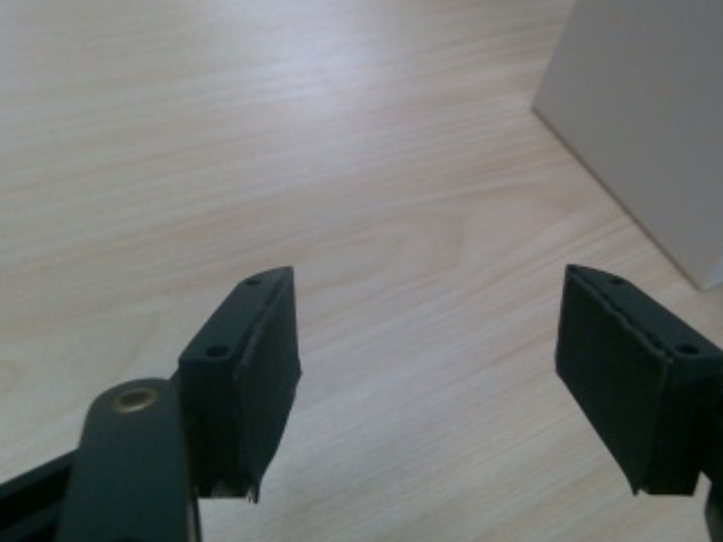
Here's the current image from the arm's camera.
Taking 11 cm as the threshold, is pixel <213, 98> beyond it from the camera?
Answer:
Yep.
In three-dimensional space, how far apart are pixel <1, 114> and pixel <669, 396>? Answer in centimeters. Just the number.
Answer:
26.7
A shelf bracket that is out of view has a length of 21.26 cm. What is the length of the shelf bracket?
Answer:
21.26 cm
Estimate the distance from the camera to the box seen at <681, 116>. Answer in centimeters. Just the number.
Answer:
18.3
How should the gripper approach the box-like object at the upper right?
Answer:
Slowly, avoiding knocking its edges.
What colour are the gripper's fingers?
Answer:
The gripper's fingers are black.
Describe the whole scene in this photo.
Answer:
Two gripper fingers are held open above a pale surface with a wood-grain pattern. A plain, flat-sided object stands in the upper right corner, partly out of frame, and the space between the fingers is empty.
